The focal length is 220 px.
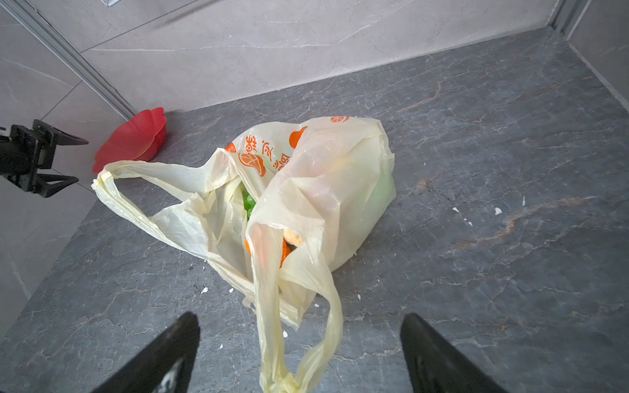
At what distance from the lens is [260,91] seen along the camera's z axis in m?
0.670

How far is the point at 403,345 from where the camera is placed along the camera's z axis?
0.093 metres

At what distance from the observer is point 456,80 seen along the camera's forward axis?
17.24 inches

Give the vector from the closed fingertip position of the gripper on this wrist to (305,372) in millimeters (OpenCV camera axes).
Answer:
(4, 75, 73)

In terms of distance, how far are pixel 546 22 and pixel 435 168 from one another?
1.417ft

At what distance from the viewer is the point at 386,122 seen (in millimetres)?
438

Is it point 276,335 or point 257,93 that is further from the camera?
point 257,93

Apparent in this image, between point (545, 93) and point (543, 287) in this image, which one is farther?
point (545, 93)

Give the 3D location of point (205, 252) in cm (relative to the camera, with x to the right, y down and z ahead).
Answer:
(-12.8, 7.1, 29.4)

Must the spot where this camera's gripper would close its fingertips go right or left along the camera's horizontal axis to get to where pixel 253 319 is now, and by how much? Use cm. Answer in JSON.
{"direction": "left", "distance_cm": 6.8}

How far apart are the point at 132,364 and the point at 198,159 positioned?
0.571 metres

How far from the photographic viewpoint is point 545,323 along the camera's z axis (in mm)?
228

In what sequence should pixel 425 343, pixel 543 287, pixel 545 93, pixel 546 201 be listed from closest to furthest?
1. pixel 425 343
2. pixel 543 287
3. pixel 546 201
4. pixel 545 93

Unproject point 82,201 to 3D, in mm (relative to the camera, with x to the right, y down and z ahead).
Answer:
(-672, 16, 676)

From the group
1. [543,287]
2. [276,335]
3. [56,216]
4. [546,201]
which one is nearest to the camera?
[276,335]

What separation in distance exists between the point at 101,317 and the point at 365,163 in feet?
1.763

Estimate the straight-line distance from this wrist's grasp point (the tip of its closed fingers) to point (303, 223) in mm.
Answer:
101

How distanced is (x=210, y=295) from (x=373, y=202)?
11.58 inches

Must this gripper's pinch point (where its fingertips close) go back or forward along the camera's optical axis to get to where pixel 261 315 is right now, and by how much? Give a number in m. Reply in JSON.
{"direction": "forward", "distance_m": 0.076}

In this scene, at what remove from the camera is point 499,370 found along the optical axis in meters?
0.221

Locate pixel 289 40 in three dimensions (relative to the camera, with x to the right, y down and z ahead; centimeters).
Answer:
(-3.0, -36.7, 55.3)

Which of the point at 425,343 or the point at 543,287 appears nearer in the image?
the point at 425,343

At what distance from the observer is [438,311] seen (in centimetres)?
26.0

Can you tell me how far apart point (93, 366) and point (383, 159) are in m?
0.556

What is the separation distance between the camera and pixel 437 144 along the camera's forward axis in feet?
1.235

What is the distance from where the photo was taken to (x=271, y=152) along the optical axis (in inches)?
14.69

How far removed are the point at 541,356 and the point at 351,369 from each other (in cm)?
18.8
